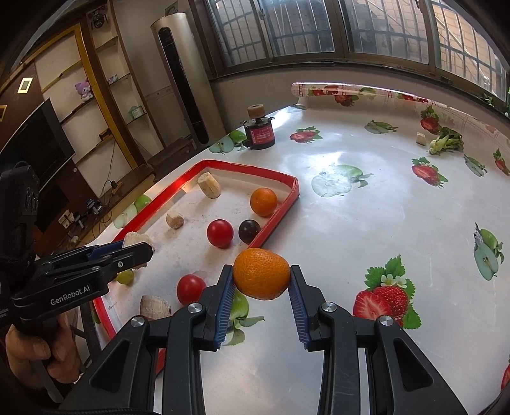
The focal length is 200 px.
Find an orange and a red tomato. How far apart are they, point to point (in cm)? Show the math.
Orange: at (261, 273), depth ≈ 10.5 cm
Red tomato: at (190, 286), depth ≈ 17.6 cm
Offset in the image plane ≈ 7.8 cm
Depth offset = 17.6 − 10.5 = 7.1 cm
Straight-line distance = √(offset in the image plane² + depth offset²) = √(7.8² + 7.1²) = 10.5 cm
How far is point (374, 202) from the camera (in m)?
0.229
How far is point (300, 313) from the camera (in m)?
0.082
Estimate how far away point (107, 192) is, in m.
1.562
